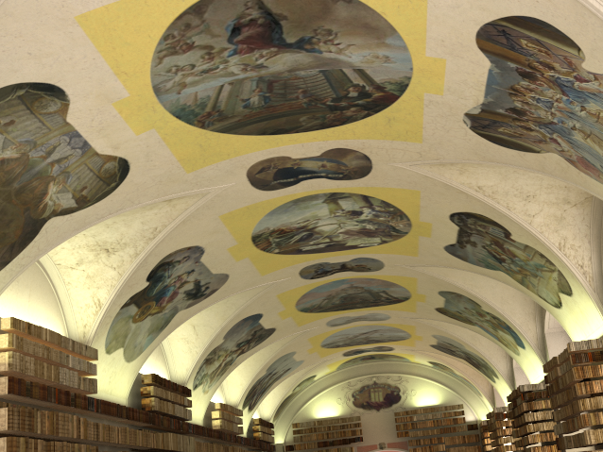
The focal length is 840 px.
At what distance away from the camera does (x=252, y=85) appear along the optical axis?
12756 millimetres

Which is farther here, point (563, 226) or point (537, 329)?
point (537, 329)

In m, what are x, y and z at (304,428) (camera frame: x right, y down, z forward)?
(0.17, 9.95, 41.00)

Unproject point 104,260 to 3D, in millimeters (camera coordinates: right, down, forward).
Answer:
(-4004, 714, 17294)

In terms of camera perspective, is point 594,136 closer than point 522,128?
Yes

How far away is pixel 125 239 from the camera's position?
16965 mm

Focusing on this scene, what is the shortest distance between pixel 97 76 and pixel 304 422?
3204cm

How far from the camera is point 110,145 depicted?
13.1 metres

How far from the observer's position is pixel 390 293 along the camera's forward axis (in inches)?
1068

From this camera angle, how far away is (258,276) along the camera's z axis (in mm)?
22538

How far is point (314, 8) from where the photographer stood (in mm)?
10853

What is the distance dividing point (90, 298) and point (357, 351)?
73.6 feet

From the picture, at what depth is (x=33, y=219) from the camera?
1346 centimetres

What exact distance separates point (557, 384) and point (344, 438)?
24418 mm

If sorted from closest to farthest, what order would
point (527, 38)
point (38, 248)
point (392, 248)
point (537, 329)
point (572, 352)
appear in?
point (527, 38)
point (38, 248)
point (572, 352)
point (392, 248)
point (537, 329)

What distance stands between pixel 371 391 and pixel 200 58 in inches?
1275

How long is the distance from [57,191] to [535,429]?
15.9m

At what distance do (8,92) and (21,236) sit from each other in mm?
3379

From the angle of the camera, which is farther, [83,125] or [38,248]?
[38,248]

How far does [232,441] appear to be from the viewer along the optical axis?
29980 mm

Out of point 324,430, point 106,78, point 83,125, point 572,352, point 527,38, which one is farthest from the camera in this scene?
point 324,430

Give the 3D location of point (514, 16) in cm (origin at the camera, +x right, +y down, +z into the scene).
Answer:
(261, -257, 1015)

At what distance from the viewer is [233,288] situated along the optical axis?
884 inches
